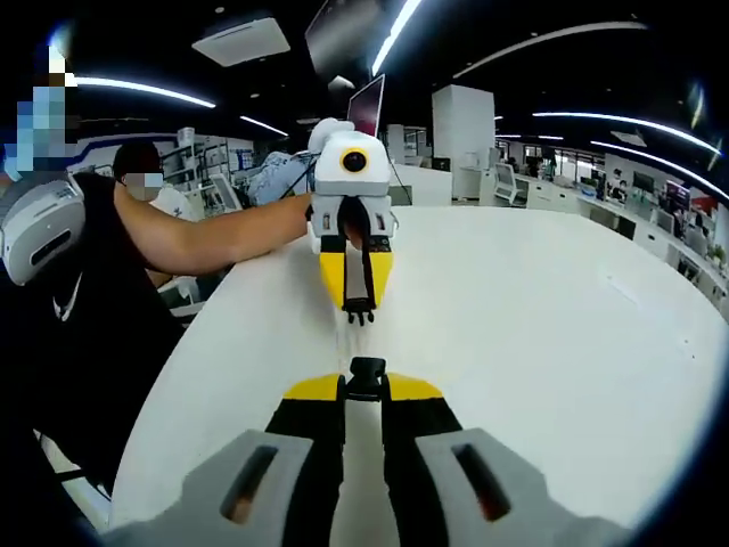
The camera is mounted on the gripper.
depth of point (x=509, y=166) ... 2.6 m
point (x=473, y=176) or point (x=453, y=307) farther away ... point (x=473, y=176)
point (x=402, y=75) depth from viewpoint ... 3.5 m
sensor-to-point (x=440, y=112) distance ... 4.2 m
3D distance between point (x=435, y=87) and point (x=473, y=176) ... 2.2 m
